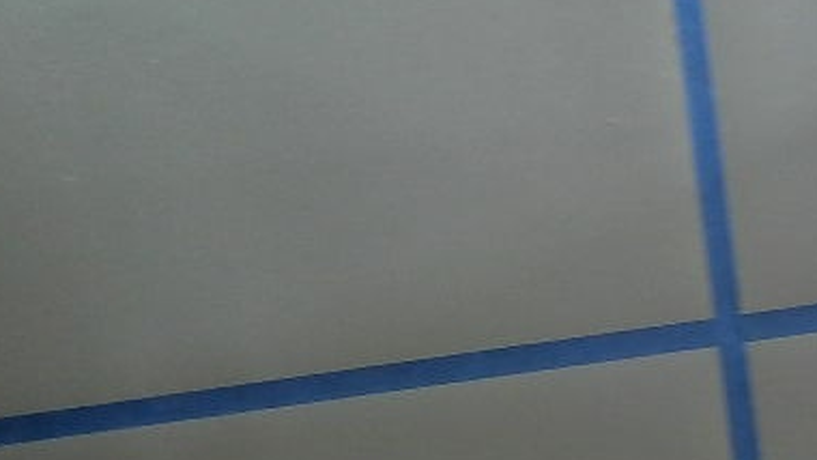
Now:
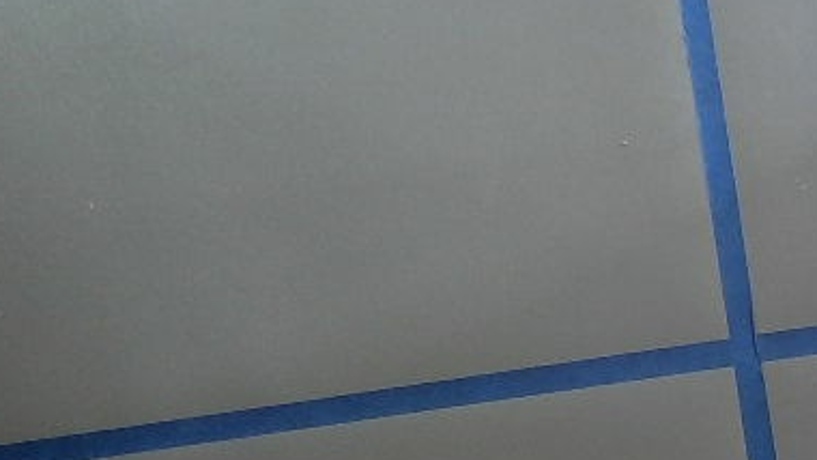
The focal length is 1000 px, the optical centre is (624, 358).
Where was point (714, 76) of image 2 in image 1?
[701, 53]
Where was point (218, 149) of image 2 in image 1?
[197, 121]
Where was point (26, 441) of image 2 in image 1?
[2, 415]
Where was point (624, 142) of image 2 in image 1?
[609, 119]
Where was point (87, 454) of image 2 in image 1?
[63, 429]
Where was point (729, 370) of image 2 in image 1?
[712, 350]
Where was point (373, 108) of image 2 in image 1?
[355, 81]
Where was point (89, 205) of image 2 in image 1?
[66, 176]
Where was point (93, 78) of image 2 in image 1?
[71, 48]
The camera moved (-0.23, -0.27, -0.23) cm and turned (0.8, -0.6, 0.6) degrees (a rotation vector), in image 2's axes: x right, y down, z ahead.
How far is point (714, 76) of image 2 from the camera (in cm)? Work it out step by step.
In image 1: (701, 53)
Lens distortion: small
Without the rotation = (701, 53) rotated by (-0.8, 0.6, -0.6) degrees = (708, 67)
Parallax in y = 67 - 76 = -9 px, too small to triangulate
Depth by eye: about 35.4 cm
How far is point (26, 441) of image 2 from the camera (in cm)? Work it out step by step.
In image 1: (2, 415)
Lens distortion: small
Without the rotation = (2, 415) rotated by (-0.8, 0.6, -0.6) degrees = (17, 435)
Parallax in x = 17 - 26 = -9 px, too small to triangulate
Depth by eye: about 36.6 cm
